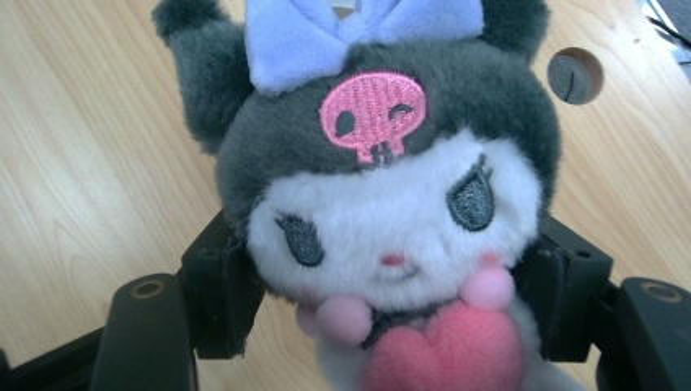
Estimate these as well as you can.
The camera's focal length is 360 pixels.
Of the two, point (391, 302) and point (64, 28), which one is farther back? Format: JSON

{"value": "point (64, 28)"}

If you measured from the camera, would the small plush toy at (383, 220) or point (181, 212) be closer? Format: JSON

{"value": "small plush toy at (383, 220)"}

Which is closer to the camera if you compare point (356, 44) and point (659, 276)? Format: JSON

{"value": "point (356, 44)"}

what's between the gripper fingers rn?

a black-and-white plush toy

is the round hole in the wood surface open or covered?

The round hole is open.

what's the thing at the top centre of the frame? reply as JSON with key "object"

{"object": "light purple bow"}

